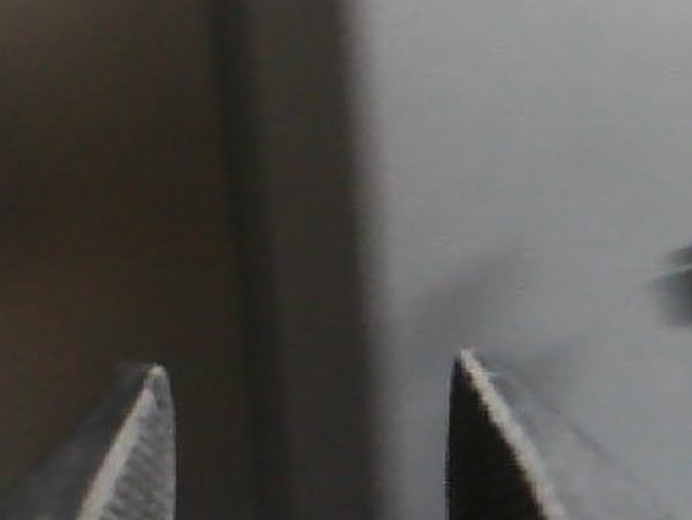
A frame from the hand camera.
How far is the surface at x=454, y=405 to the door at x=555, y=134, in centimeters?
About 60.3 centimeters apart.

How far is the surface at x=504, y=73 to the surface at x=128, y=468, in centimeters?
About 58.3 centimeters apart.

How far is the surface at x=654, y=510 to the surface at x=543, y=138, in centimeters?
About 61.8 centimeters apart.

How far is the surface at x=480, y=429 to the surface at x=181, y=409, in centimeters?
About 58.5 centimeters apart.

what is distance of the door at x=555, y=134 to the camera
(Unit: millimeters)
Its depth is about 694 millimeters.

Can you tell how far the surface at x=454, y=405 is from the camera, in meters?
About 0.115 meters.

